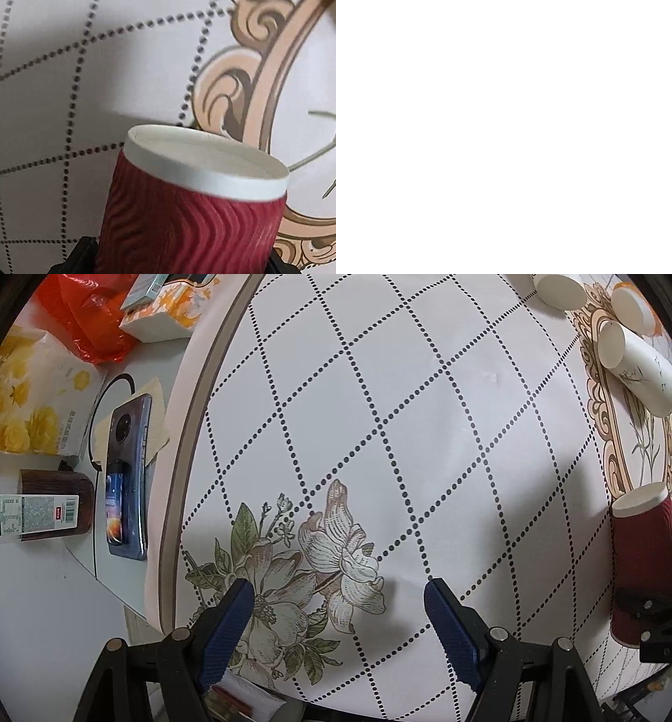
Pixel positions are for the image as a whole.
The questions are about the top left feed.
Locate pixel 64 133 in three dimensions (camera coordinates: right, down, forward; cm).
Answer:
(-5.2, -0.3, 11.7)

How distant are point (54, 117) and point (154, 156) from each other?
7.3 centimetres

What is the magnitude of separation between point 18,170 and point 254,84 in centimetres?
13.4

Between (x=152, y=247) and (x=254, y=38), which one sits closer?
(x=152, y=247)

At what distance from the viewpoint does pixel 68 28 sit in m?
0.103

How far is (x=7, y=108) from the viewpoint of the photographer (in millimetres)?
114

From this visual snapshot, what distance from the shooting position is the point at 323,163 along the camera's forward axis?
11.4 cm

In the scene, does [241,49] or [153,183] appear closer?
[153,183]

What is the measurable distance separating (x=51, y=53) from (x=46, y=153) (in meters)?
0.052

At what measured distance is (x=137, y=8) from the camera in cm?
10.0

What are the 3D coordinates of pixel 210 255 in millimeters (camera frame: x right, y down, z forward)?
(12, 33, 63)

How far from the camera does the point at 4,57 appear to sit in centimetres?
10.7

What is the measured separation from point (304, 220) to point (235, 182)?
95 mm

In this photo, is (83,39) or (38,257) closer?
(83,39)

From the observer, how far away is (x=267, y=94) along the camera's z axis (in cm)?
10.7

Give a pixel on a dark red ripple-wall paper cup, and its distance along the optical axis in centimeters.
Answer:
[183,263], 6.3 centimeters

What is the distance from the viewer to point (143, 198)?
6.8cm

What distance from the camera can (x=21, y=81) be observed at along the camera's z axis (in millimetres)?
110
